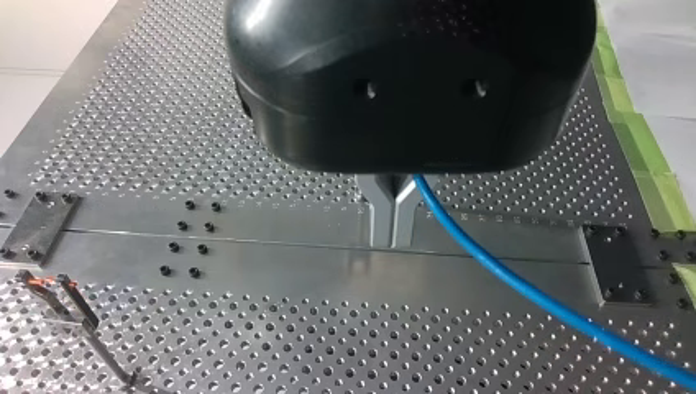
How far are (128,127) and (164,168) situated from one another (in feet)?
0.327

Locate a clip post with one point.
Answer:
[59,296]

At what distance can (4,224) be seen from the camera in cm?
55.5

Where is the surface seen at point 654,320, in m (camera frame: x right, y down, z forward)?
(0.297, 0.107, 0.494)

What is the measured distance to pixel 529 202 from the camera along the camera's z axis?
0.590 metres

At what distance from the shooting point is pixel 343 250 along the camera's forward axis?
1.774 feet

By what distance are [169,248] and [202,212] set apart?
5.8cm

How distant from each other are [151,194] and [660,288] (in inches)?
22.38

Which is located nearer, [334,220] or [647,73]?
[334,220]

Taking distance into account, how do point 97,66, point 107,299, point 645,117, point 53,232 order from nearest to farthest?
point 107,299, point 53,232, point 645,117, point 97,66

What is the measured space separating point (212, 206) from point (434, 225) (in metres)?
0.256

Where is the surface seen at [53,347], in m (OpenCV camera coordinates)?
(-0.279, 0.125, 0.465)

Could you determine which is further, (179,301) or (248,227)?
(248,227)

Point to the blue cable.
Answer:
[527,291]

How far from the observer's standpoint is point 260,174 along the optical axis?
0.612 m

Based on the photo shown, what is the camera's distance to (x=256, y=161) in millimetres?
628

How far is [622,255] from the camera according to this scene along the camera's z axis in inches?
21.20

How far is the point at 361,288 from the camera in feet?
1.675

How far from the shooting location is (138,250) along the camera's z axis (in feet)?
1.761
